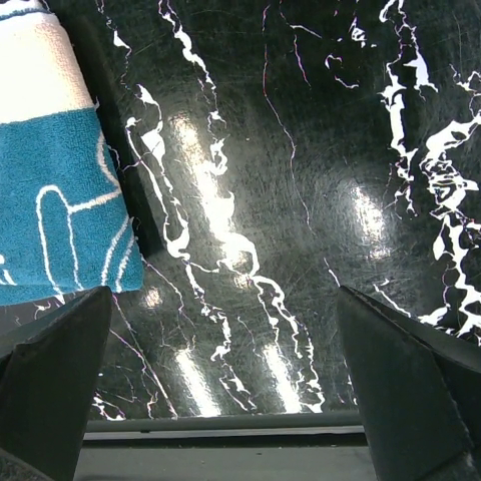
Operator: Fingertips: closer than 20 inches to the towel near (12,194)? Yes or no?
Robot: yes
